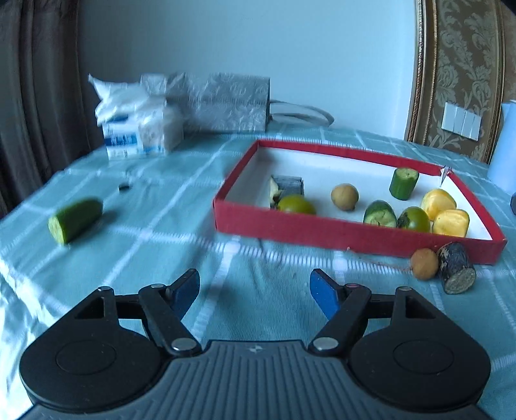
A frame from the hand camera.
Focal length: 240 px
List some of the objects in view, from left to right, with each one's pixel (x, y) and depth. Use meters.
green cucumber piece: [71, 221], 0.190 m
silver patterned box: [222, 102], 0.451 m
red and white tray: [241, 205], 0.191 m
small black object: [281, 186], 0.220 m
green round fruit: [296, 203], 0.199 m
brown round fruit: [345, 197], 0.231 m
green cucumber piece: [379, 213], 0.199 m
small black object: [397, 356], 0.049 m
green cucumber piece: [404, 181], 0.255 m
green round fruit: [413, 218], 0.192 m
brown round fruit: [424, 262], 0.158 m
yellow fruit piece: [437, 201], 0.222 m
yellow fruit piece: [454, 222], 0.175 m
small black object: [457, 274], 0.137 m

